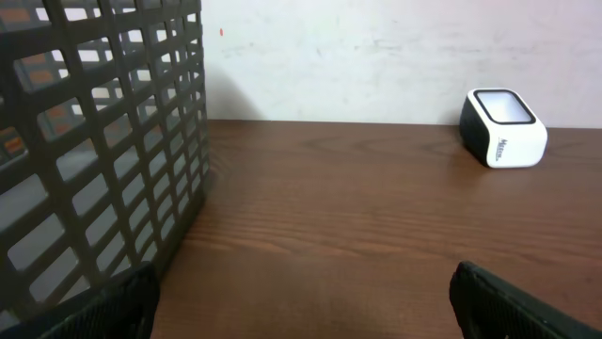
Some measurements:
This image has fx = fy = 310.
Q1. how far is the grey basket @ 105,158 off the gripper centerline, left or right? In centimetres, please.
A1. 11.6cm to the left

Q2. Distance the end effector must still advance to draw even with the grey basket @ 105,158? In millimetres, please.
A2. 93mm

